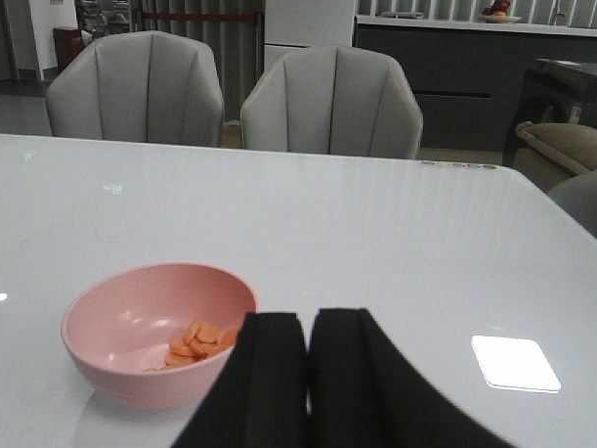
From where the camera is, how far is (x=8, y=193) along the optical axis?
2.204 ft

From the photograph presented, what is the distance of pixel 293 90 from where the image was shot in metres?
1.307

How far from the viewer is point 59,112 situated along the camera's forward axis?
1294 millimetres

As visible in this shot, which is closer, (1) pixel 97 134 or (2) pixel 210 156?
(2) pixel 210 156

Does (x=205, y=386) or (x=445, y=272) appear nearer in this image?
(x=205, y=386)

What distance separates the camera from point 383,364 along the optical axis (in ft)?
0.298

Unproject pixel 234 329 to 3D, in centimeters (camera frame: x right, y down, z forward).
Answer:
(-5.2, 8.4, 38.7)

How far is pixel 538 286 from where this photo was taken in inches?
20.45

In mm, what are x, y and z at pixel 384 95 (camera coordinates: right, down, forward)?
(227, -339, 1267)

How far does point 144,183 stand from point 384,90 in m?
0.765

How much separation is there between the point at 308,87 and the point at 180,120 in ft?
1.227

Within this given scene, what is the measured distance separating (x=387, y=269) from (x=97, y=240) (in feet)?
1.098

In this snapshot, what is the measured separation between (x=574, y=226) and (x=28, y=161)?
2.749 ft

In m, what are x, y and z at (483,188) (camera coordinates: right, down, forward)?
(0.301, -0.058, 0.788)

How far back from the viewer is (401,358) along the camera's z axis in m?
0.092

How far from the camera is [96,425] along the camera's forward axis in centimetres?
32.3

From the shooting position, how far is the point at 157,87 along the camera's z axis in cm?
137.4

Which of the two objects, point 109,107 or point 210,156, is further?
point 109,107

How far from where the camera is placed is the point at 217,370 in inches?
12.13

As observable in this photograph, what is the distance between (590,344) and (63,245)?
1.775 feet

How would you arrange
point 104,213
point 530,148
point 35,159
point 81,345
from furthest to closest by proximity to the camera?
point 530,148
point 35,159
point 104,213
point 81,345

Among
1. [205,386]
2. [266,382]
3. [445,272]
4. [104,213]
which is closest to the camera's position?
[266,382]

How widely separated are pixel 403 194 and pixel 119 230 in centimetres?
41.6
